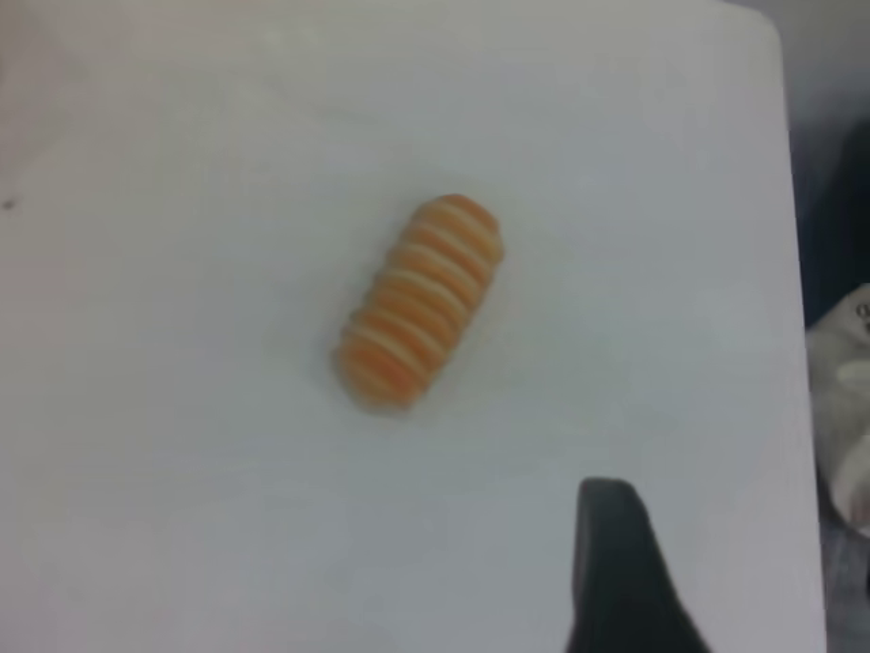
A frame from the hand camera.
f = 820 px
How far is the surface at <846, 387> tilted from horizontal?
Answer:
roughly 38°
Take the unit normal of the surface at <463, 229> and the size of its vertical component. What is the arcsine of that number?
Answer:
roughly 81°
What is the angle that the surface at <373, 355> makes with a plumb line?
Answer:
roughly 73°
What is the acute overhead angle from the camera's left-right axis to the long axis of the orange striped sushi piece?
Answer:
roughly 63°
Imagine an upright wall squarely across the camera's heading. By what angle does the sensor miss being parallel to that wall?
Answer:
roughly 63°
